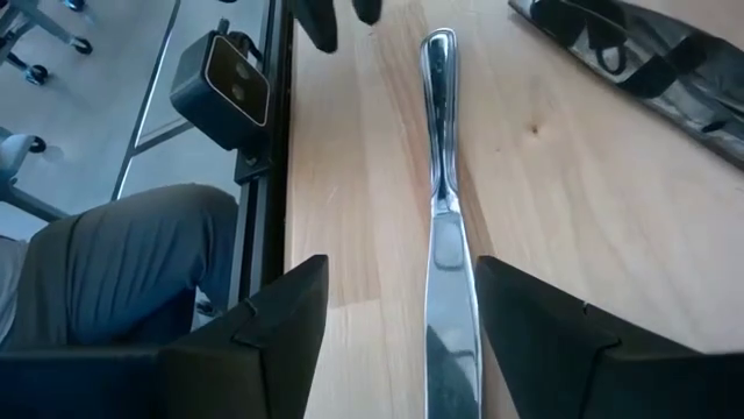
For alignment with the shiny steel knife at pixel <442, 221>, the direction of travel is right.
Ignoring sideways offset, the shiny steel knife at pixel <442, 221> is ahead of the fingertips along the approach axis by 1.7 in.
